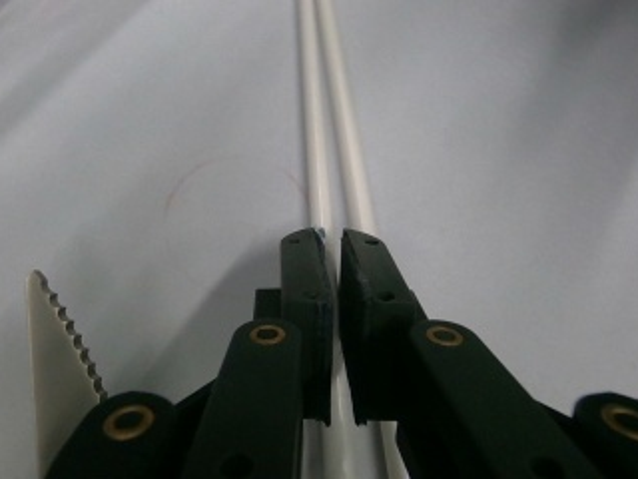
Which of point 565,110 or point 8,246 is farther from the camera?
point 565,110

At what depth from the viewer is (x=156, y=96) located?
119mm

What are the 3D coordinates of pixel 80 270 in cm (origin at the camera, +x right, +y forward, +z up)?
(-5.8, 10.2, -0.8)

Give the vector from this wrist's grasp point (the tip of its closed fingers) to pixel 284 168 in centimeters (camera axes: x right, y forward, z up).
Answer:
(-1.2, 0.5, 2.7)

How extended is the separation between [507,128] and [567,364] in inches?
2.82

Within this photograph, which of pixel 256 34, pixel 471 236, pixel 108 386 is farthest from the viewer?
pixel 256 34

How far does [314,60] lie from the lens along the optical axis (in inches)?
4.76

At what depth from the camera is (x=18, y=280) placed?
99 mm

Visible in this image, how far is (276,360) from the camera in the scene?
2.45 inches

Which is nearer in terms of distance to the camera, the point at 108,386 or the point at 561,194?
the point at 108,386

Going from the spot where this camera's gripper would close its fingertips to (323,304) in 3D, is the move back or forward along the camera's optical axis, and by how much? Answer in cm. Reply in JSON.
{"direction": "back", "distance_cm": 3.8}

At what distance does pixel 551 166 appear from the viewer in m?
0.125

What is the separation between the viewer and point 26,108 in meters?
0.111

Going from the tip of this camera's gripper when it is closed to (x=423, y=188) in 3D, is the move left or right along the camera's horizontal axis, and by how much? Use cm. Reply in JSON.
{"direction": "right", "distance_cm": 2.3}

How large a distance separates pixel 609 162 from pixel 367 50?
7.5 cm

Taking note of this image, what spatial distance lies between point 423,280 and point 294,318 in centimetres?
3.9

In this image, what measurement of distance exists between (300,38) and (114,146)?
0.061m

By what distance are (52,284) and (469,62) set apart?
0.450 ft

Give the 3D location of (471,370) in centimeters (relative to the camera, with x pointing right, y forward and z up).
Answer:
(2.1, 6.2, -1.8)

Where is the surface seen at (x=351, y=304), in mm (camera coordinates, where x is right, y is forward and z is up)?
(6, 84, -13)

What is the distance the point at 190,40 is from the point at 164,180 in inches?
1.79

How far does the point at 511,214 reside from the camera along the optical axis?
11.2cm

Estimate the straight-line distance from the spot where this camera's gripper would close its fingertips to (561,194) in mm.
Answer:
65

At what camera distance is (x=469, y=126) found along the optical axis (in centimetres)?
13.4

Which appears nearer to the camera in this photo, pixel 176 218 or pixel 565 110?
pixel 176 218

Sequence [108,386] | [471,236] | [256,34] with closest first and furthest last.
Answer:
[108,386] < [471,236] < [256,34]

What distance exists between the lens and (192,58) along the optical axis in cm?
12.4
